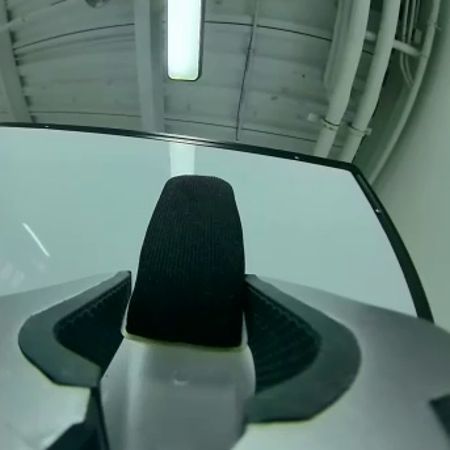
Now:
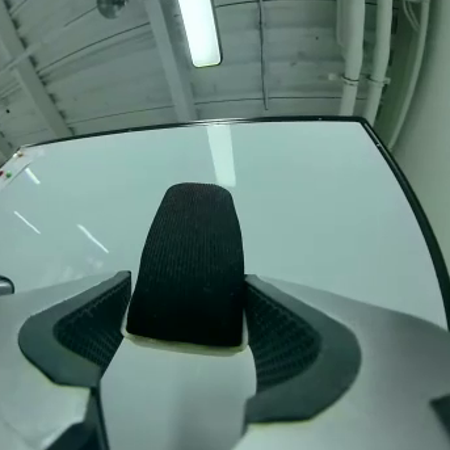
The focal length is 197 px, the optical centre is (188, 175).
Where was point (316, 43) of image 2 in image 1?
[302, 82]
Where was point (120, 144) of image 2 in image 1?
[24, 143]
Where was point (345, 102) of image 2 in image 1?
[320, 147]
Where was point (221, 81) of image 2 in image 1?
[195, 101]
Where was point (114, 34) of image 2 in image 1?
[96, 28]
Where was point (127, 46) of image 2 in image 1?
[108, 43]
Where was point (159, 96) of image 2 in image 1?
[128, 103]
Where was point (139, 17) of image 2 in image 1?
[125, 15]
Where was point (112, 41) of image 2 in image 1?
[93, 34]
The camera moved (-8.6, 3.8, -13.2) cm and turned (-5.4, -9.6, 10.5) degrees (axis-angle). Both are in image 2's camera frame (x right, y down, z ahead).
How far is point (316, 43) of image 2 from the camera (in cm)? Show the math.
Match in image 1: (302, 82)
Lens distortion: too large to triangulate
Depth by eye: about 111.7 cm
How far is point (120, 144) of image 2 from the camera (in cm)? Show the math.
Match in image 1: (24, 143)
Lens distortion: too large to triangulate
Depth by eye: about 48.0 cm
